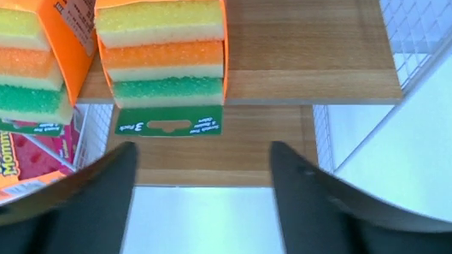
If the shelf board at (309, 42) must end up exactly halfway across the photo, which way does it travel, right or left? left
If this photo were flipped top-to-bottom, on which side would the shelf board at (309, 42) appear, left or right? right
